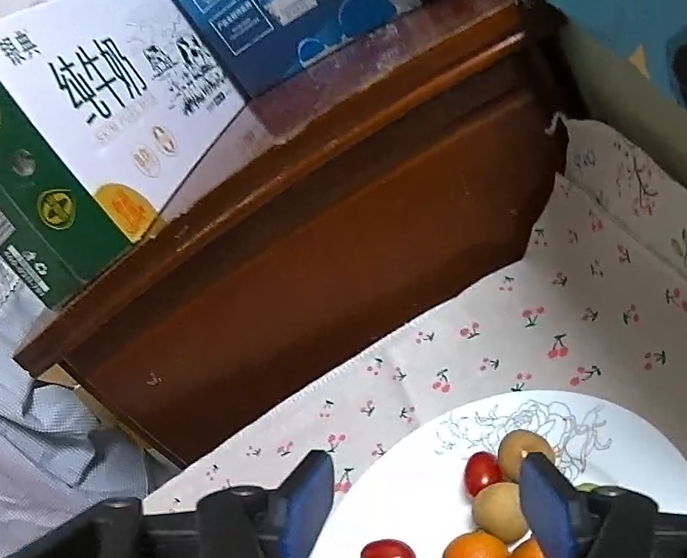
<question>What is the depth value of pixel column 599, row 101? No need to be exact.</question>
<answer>30 cm</answer>
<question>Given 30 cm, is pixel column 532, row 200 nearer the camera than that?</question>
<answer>no</answer>
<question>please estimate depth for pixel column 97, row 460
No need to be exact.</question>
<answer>68 cm</answer>
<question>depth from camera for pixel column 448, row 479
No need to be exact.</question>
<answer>29 cm</answer>
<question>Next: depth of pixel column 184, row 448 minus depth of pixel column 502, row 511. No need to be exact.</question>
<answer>28 cm</answer>
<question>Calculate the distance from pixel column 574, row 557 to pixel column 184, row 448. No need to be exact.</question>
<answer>48 cm</answer>
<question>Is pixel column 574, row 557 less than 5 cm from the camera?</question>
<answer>no</answer>
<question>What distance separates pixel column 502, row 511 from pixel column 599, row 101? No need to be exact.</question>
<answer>23 cm</answer>
